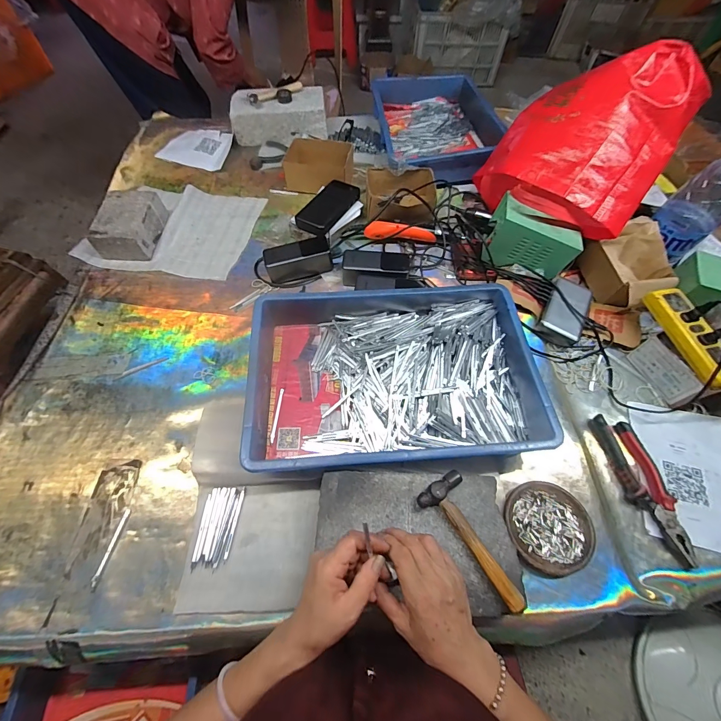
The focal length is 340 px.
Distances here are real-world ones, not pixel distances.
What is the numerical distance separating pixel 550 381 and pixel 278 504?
0.482 metres

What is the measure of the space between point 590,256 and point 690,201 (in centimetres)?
17.8

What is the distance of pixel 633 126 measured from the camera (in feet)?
1.904

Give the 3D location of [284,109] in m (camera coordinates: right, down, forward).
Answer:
(-0.195, -0.643, 0.860)

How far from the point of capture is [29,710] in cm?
52.6

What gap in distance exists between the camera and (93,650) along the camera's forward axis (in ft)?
1.304

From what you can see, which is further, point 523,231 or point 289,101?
point 289,101

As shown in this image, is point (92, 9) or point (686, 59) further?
point (92, 9)

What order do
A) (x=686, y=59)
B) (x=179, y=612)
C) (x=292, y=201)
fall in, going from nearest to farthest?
(x=179, y=612)
(x=686, y=59)
(x=292, y=201)

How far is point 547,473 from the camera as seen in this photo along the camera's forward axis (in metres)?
0.511

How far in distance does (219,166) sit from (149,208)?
252 millimetres

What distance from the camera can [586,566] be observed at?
0.441 metres

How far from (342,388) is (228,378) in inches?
7.79

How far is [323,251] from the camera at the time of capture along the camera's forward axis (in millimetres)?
649

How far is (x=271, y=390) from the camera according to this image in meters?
0.559

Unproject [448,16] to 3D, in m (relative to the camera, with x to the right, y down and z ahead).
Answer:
(0.458, -1.794, 1.753)

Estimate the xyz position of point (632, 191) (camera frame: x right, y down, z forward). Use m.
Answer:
(0.483, -0.299, 0.596)

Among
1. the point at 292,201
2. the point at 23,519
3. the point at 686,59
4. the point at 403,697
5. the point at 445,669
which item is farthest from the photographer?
the point at 292,201

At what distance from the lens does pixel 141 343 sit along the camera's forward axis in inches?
23.72

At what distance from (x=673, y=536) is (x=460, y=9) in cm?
239.8

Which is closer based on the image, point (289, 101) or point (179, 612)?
point (179, 612)

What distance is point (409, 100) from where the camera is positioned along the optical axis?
3.196 feet

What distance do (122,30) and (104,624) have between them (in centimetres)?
129.0
